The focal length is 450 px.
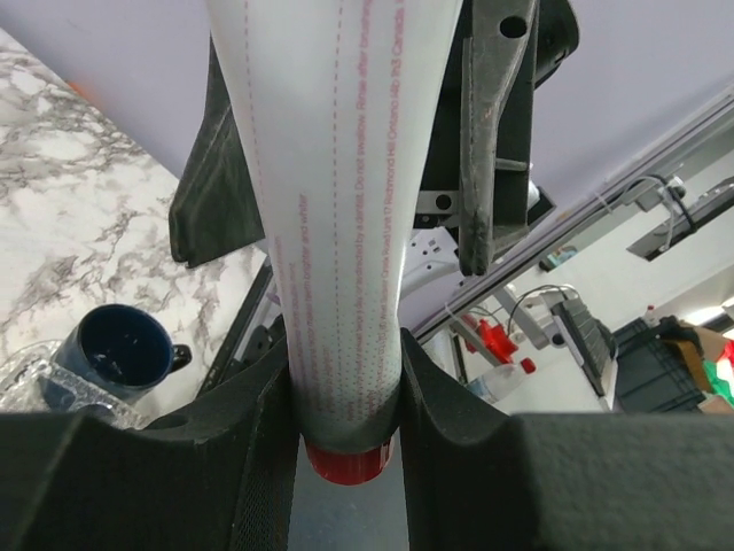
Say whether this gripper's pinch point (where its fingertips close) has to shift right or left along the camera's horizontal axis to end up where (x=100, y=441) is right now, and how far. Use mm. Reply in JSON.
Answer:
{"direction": "left", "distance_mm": 18}

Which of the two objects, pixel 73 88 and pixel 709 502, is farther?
pixel 73 88

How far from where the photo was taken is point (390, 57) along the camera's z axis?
6.4cm

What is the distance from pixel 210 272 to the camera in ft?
2.305

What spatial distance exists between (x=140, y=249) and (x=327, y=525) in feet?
1.461

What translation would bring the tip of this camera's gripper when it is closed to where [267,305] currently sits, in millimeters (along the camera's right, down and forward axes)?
(-166, 23, 607)

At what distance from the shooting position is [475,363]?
1.522 metres

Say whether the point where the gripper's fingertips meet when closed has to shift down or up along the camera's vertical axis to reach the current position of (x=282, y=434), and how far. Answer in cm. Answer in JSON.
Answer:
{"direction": "down", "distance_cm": 1.9}

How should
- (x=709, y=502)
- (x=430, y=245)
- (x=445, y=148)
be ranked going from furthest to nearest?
1. (x=430, y=245)
2. (x=445, y=148)
3. (x=709, y=502)

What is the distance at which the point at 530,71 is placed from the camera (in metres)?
0.151

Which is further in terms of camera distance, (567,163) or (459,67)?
(567,163)

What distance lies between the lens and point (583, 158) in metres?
0.738

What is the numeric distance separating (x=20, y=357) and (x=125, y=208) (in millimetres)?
289

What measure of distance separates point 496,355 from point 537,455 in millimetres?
1543

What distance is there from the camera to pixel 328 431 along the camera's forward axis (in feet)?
0.381

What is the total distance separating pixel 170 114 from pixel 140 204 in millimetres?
188

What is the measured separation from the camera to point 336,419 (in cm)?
11.3

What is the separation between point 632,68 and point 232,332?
2.348 ft

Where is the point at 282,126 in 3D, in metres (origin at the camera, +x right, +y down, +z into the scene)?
(-0.014, -0.024, 0.070)

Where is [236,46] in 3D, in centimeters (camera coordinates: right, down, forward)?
(-2.0, -3.5, 6.6)

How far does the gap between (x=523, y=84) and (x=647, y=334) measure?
2.723 metres

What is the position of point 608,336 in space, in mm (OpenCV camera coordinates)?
(508, 119, 955)

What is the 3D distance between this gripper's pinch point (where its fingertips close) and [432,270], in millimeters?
403

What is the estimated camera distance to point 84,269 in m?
0.530

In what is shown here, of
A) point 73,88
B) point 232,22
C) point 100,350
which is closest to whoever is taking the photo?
point 232,22

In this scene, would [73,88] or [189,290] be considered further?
[73,88]

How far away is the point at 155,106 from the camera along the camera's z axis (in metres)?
0.751
